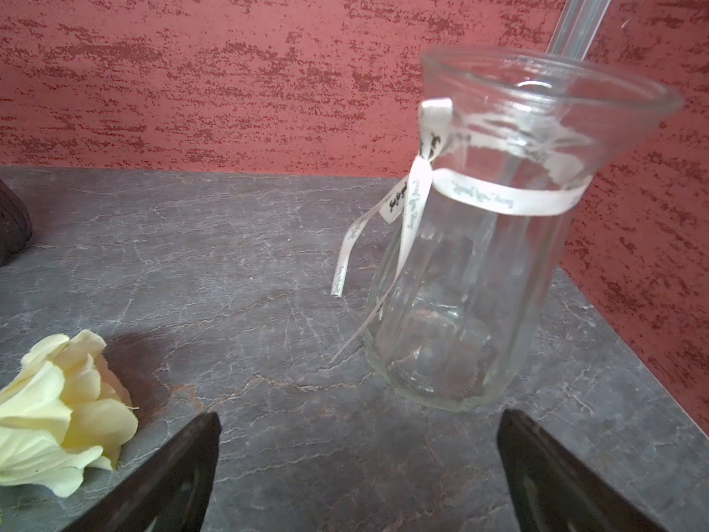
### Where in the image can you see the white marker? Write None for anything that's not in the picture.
None

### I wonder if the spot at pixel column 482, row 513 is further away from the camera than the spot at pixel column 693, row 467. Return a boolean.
False

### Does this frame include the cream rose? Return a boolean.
True

